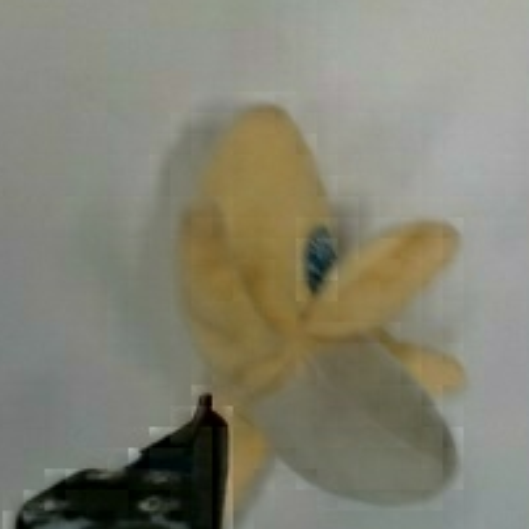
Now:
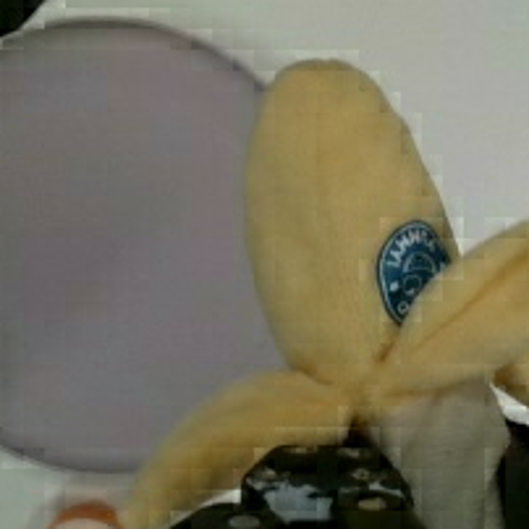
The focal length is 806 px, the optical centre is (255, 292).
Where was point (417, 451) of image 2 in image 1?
moved
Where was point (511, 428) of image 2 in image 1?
on the gripper
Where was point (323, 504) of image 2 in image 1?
on the gripper
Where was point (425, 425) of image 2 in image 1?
moved
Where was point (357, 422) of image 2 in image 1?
on the gripper
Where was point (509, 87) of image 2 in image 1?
out of view
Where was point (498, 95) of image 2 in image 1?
out of view
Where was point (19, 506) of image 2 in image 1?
out of view
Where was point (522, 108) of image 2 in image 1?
out of view
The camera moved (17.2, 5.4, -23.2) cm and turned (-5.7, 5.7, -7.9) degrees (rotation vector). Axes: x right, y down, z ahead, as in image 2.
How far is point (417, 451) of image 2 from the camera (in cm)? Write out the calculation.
In image 1: it moved, so can't triangulate
Depth by eye ≈ 14.5 cm
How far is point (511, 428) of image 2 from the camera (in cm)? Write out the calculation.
In image 1: it moves with the camera, so can't triangulate
Depth by eye ≈ 15.5 cm
